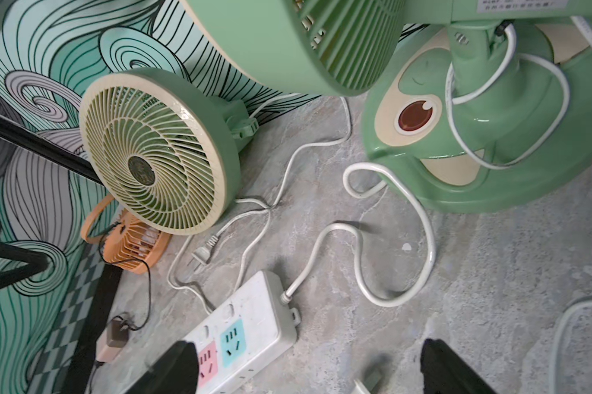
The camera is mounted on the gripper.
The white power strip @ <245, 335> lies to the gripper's left.
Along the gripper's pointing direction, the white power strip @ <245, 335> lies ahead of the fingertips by 15 centimeters.
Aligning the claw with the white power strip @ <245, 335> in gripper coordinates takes 6 centimeters to the left and 18 centimeters down.
